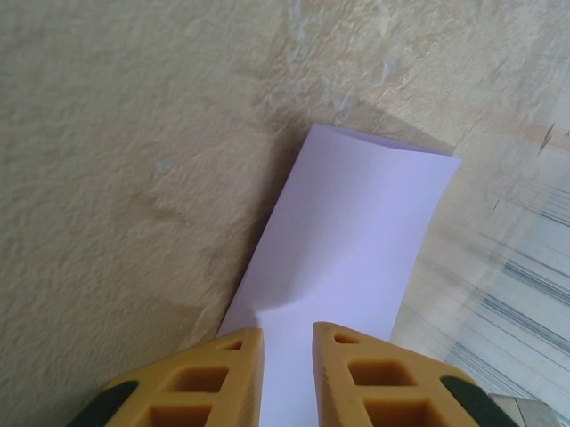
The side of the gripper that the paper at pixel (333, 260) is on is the right.
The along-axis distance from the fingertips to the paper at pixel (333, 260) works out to 14 millimetres.
